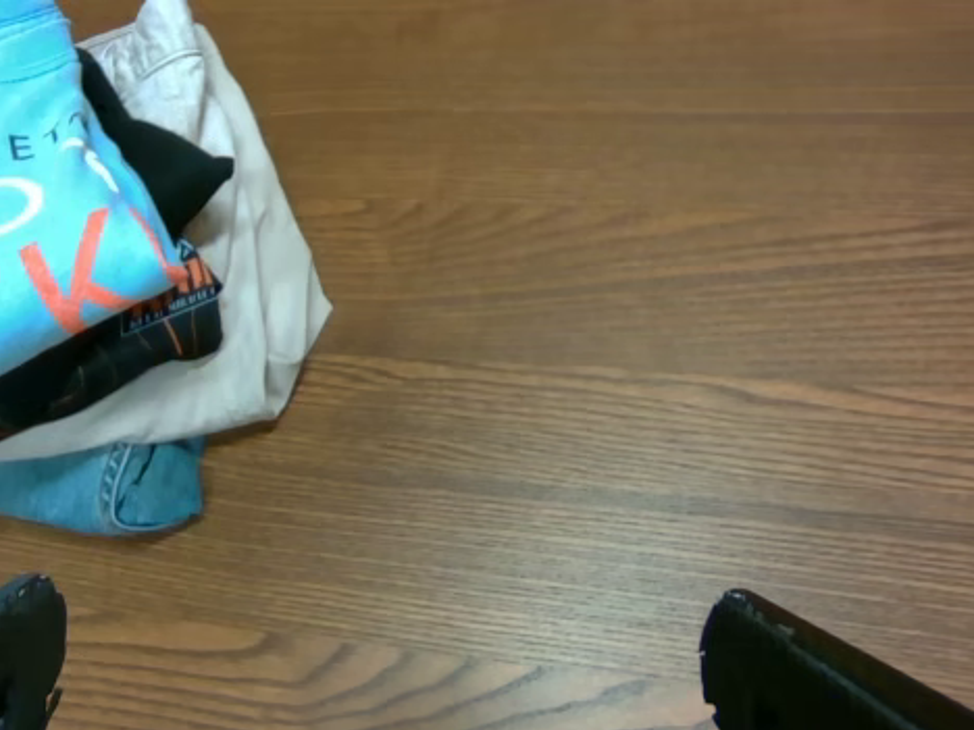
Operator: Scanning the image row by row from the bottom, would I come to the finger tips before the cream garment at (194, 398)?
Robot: Yes.
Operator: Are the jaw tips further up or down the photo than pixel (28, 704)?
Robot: Up.
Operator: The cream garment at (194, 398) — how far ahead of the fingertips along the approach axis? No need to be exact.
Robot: ~242 mm.
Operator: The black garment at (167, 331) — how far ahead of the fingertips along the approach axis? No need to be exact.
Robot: ~235 mm.
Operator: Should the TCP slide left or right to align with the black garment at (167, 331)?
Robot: Left.
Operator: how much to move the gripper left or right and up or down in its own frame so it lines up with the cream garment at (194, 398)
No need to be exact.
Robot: 102 mm to the left, then 94 mm down.
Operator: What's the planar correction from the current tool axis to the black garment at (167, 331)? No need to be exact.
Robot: 108 mm to the left, then 53 mm down.
